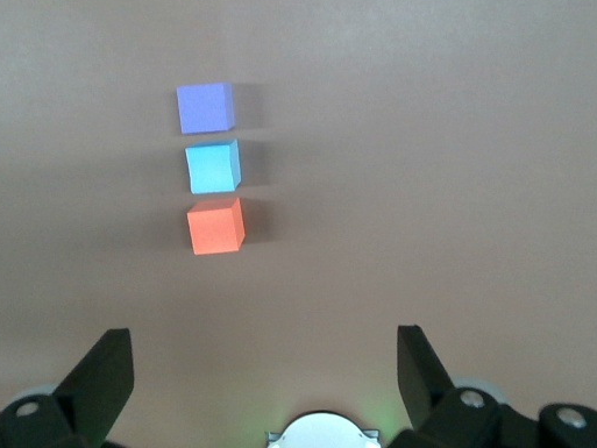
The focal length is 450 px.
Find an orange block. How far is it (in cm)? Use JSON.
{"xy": [215, 225], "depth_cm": 60.8}
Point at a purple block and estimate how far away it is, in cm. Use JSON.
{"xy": [204, 107], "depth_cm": 57.3}
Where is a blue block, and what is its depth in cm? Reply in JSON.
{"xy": [211, 166], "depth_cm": 59.4}
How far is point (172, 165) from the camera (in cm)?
65.2
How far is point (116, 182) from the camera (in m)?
0.662
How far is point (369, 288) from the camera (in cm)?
67.7
